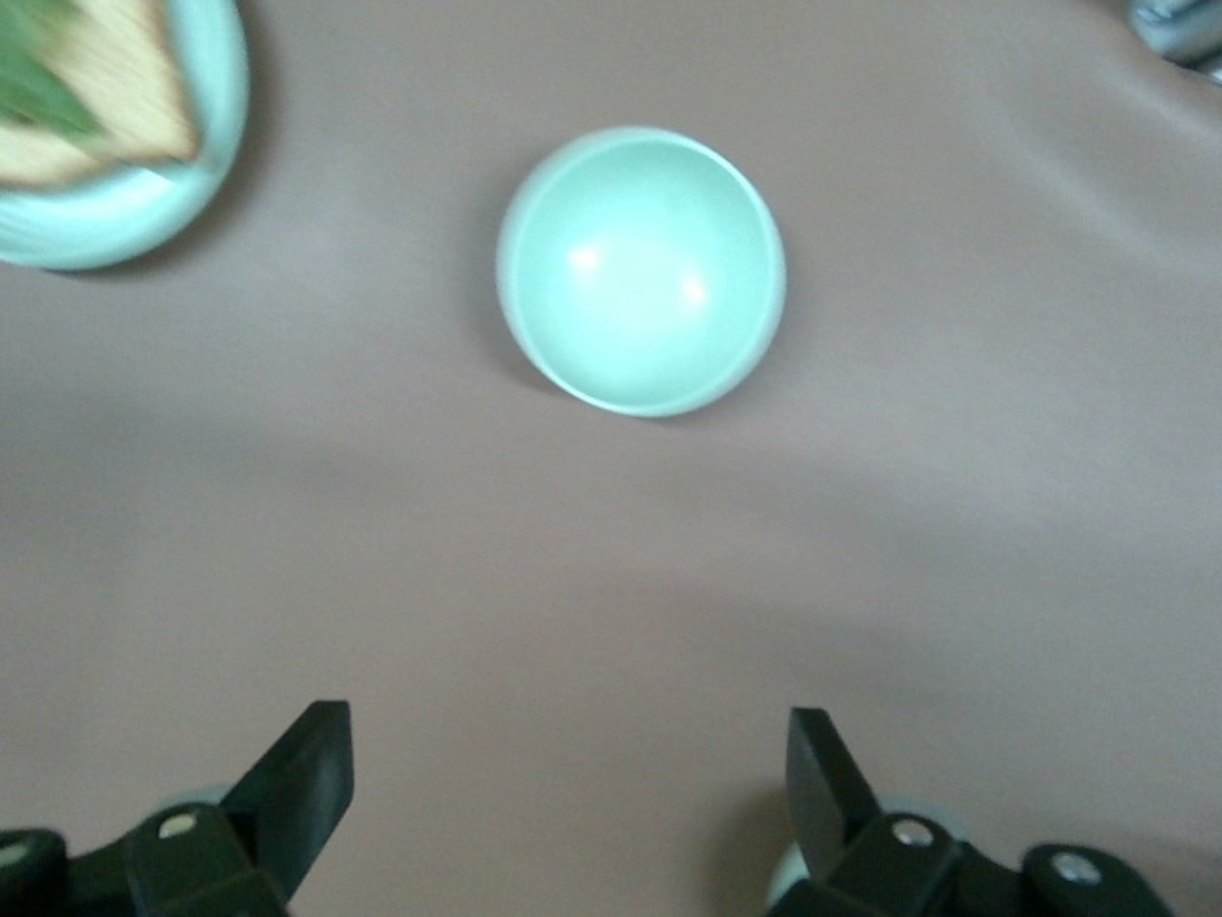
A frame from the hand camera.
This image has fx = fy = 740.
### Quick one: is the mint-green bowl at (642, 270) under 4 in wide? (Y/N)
N.

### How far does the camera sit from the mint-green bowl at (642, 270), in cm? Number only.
40.2

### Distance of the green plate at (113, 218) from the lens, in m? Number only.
0.386

